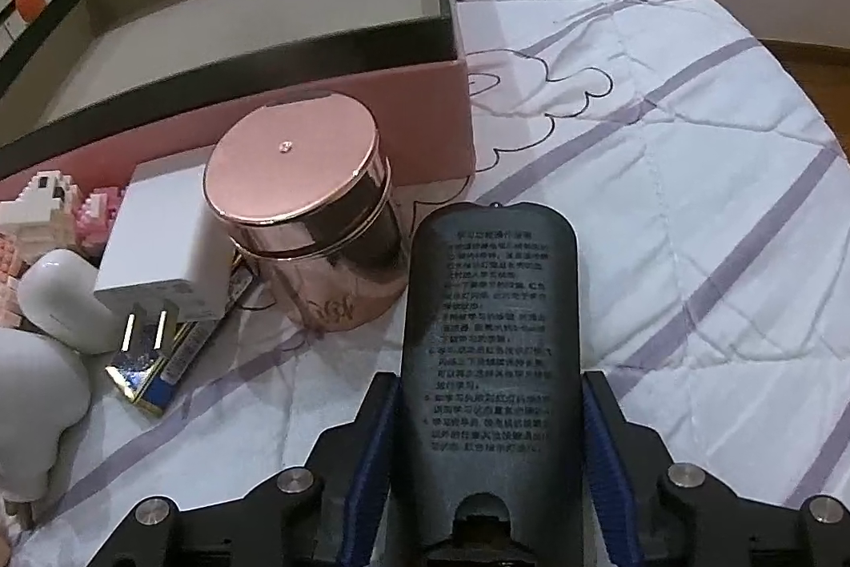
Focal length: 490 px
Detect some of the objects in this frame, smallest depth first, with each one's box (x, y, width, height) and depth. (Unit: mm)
- rose gold jar: [203, 94, 204, 238]; 97 mm
- white power adapter: [94, 147, 141, 204]; 107 mm

